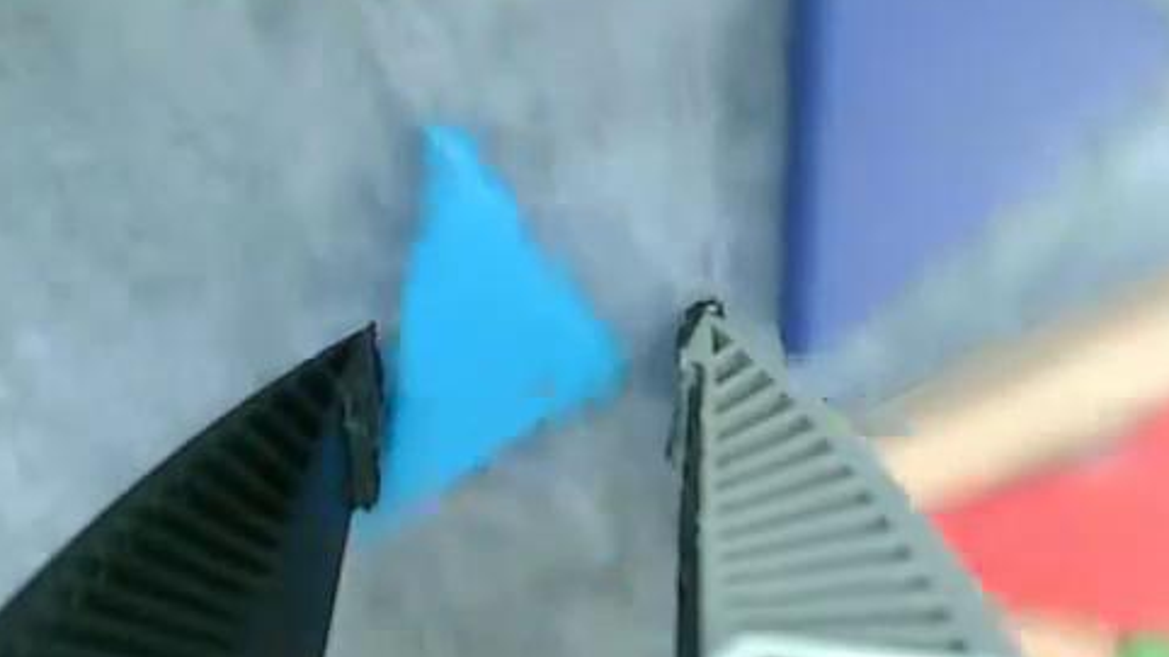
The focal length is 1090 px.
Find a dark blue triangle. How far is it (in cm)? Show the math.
Pixel: (949, 59)
Endpoints: (787, 39), (1164, 59)
Apparent size = sqrt((1164 - 787)^2 + (59 - 39)^2) = 378 px
Real size: about 3.9 cm
Depth = focal length * real size / apparent size = 1090 * 3.9 / 378 = 11.2 cm
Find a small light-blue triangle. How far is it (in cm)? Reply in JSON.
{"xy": [478, 328], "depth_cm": 12.5}
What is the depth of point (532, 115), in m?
0.12
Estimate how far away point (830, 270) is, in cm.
12.0
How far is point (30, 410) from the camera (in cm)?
13.4
